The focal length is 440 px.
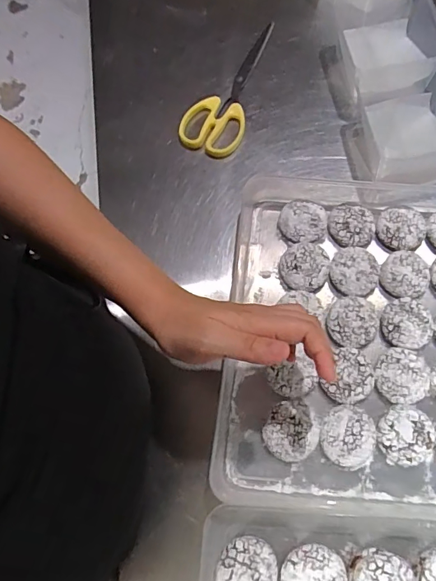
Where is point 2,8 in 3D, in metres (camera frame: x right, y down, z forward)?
(-0.806, -1.081, 1.814)

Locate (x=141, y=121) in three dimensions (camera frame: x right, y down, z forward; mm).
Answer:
(-85, -198, 534)

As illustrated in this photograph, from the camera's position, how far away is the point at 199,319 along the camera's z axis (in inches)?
11.72

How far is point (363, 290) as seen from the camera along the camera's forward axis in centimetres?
41.4

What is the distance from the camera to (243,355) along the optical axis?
0.286m

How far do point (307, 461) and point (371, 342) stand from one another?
0.401 ft

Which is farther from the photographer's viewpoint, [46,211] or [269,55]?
[269,55]

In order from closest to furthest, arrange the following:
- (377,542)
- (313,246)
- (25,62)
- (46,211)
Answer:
(46,211) → (377,542) → (313,246) → (25,62)

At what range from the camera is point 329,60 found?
52.7 cm

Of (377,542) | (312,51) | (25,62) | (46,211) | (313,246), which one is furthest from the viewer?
(25,62)

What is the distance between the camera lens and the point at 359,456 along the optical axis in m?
0.373

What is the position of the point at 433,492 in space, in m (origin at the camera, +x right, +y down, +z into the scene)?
(0.186, 0.174, 0.362)

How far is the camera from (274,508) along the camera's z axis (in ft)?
1.250

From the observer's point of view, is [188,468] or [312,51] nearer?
[188,468]

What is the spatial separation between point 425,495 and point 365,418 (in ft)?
0.262

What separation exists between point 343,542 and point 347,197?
322 millimetres

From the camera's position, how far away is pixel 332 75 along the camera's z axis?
1.729 feet

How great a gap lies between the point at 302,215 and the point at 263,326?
188 mm

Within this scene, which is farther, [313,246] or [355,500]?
[313,246]

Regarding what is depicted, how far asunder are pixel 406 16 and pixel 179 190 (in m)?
0.344

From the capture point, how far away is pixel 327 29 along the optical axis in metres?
0.528

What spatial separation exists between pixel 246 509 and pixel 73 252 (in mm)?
255

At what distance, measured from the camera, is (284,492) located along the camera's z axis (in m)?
0.383
